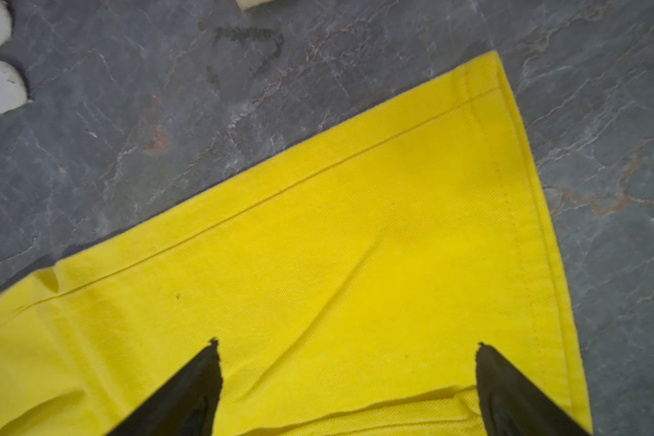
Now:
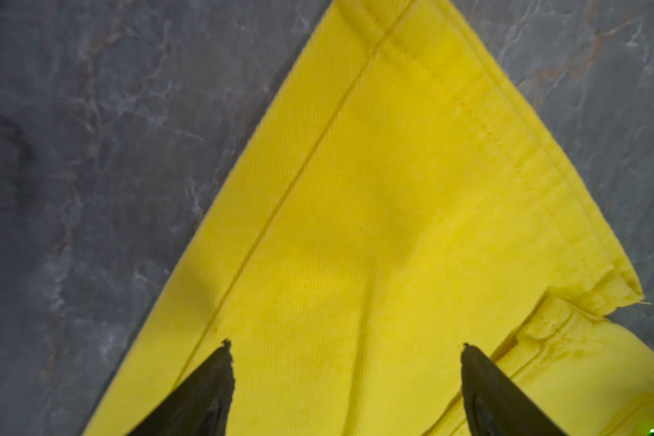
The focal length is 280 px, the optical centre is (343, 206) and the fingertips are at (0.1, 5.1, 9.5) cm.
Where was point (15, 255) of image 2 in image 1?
[237, 90]
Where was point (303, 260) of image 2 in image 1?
[350, 194]
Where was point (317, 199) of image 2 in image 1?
[380, 165]
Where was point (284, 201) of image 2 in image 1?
[362, 153]
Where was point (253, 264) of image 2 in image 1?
[325, 175]
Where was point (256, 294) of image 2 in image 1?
[314, 194]
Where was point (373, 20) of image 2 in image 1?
[466, 89]
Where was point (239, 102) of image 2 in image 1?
[375, 89]
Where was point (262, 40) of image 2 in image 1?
[405, 68]
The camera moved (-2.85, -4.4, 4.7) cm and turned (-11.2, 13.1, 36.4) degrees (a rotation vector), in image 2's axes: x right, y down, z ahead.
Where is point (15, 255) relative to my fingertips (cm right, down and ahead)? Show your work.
Same point in image 1: (237, 90)
Lens distortion: small, but non-square pixels can throw off triangulation
Depth ≈ 8.4 cm
Right of the camera = (x − centre x) × depth / focal length = (15 − 343) × 8.4 / 280 = -9.8 cm
Down from the camera = (y − centre y) × depth / focal length = (255 − 206) × 8.4 / 280 = 1.5 cm
From the fingertips = (right, down, depth) − fingertips = (-9.8, 1.5, 8.4) − (0.1, 5.1, 9.5) = (-9.9, -3.6, -1.1) cm
Between the fingers? no
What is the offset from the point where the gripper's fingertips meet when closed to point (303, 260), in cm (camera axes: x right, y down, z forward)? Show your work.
Same point in image 1: (350, 194)
Lens distortion: small
Without the rotation = (350, 194) rotated by (11.2, -13.1, -36.4) degrees = (262, 159)
Disparity in y = 159 − 260 = -101 px
Pixels from centre = 159 − 206 = -47 px
Depth = (focal length × move down − pixels from centre × move ahead) / disparity = (280 × (-4.4) − (-47) × 4.7) / (-101) = (-1232 − (-220.9)) / (-101) = -1011.1 / (-101) = 10.0 cm
Right of the camera = (x − centre x) × depth / focal length = (303 − 343) × 10.0 / 280 = -1.4 cm
Down from the camera = (y − centre y) × depth / focal length = (260 − 206) × 10.0 / 280 = 1.9 cm
From the fingertips = (right, down, depth) − fingertips = (-1.4, 1.9, 10.0) − (0.1, 5.1, 9.5) = (-1.5, -3.2, 0.5) cm
Between the fingers? no
